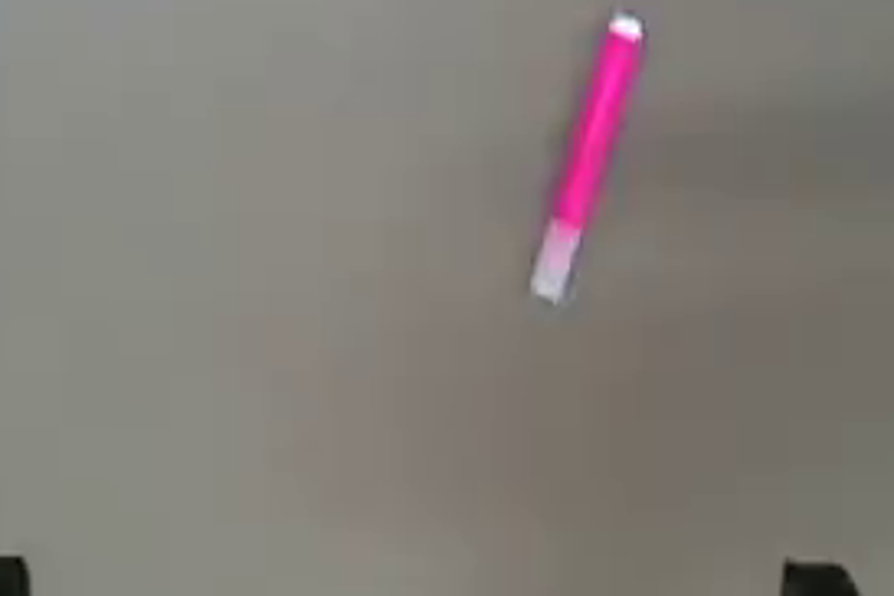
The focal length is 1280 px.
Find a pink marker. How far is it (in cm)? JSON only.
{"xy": [587, 162], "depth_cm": 57.2}
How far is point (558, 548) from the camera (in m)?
0.633
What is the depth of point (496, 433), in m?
0.616
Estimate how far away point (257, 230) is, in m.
0.588
